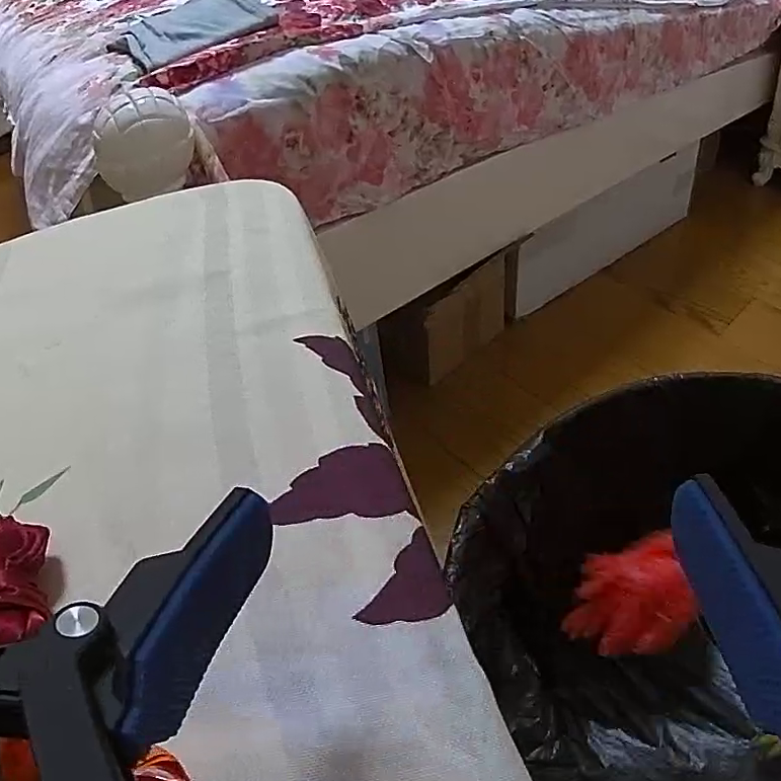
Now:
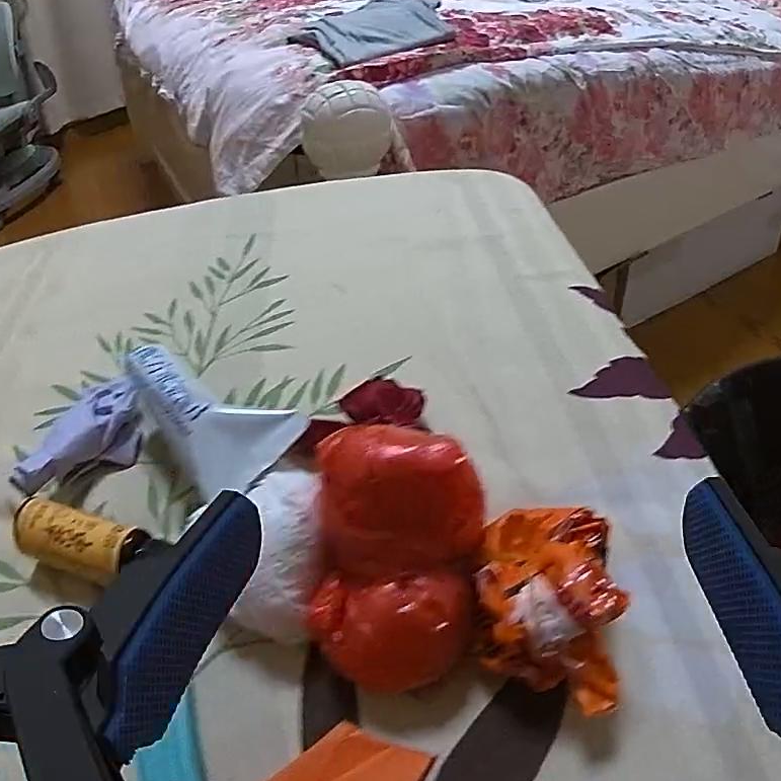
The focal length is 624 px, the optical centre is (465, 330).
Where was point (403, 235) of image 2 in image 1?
[117, 285]
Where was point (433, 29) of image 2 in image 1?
[251, 16]
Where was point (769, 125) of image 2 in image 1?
[663, 81]
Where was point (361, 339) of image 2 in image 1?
[28, 442]
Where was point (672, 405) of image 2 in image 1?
[404, 525]
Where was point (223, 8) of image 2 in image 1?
[71, 20]
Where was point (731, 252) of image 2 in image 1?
[636, 222]
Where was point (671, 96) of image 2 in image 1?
[541, 60]
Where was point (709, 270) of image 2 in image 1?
[612, 243]
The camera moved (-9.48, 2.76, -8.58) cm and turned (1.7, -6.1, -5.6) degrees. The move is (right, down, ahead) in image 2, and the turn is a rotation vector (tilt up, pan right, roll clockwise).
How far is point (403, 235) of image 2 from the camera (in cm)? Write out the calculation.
Match in image 1: (117, 285)
Lens distortion: too large to triangulate
Depth by eye ≈ 35.7 cm
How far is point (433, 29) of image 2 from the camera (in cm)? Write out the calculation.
Match in image 1: (251, 16)
Lens distortion: too large to triangulate
Depth by eye ≈ 70.5 cm
